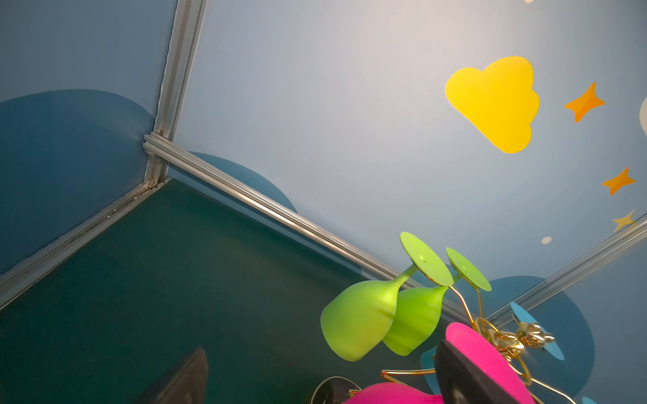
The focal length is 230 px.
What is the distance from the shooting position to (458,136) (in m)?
0.525

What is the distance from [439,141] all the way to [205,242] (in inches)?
22.42

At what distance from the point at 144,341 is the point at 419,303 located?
401 mm

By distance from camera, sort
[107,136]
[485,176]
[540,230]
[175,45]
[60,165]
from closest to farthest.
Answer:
[60,165], [107,136], [175,45], [485,176], [540,230]

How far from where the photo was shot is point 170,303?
14.65 inches

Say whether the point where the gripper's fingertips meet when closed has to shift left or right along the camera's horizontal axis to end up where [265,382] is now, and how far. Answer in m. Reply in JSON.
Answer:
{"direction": "left", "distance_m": 0.086}

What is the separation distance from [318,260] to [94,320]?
46.9cm

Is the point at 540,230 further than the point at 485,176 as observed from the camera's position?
Yes

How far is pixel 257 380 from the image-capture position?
1.204 feet

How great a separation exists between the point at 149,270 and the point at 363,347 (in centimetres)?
36.6

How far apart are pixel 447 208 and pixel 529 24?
14.54 inches

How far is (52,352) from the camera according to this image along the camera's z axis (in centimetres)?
26.7

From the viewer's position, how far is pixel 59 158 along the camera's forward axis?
0.334 metres

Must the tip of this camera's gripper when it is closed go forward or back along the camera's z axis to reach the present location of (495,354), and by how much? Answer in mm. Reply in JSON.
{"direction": "forward", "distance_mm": 92}

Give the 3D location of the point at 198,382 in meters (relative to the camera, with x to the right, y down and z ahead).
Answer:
(-0.046, 0.056, 0.087)

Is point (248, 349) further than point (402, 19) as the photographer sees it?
No

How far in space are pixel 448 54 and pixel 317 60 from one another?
0.254 m

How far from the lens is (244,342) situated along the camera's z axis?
0.396 metres

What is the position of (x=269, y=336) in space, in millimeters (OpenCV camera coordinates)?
(-92, 196, 427)

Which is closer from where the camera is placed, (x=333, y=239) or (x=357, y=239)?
(x=333, y=239)

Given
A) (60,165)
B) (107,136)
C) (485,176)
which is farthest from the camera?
(485,176)

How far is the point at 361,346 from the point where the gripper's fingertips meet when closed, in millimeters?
231

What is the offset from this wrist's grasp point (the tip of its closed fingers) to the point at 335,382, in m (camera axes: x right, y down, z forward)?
(0.033, 0.223, 0.329)

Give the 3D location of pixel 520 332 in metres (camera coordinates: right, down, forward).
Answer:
(0.203, 0.100, 0.229)

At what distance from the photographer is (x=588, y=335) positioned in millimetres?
650

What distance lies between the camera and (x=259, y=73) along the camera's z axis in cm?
46.5

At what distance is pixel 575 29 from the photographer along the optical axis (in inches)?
16.59
